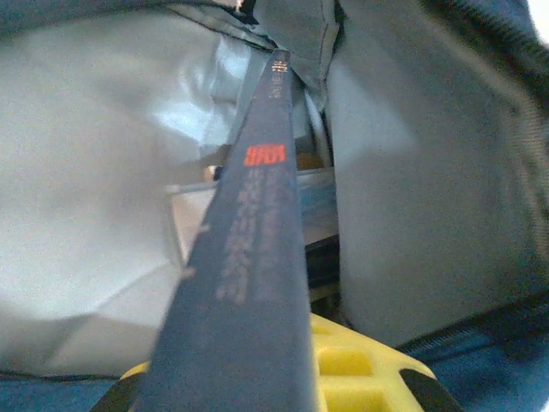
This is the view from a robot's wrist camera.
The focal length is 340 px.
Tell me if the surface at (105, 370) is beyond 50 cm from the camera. no
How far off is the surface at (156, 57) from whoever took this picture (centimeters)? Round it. ~33 cm
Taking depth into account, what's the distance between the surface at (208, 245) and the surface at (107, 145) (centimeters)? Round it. ~26 cm
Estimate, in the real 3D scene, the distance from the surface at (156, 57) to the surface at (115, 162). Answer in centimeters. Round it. ~12 cm
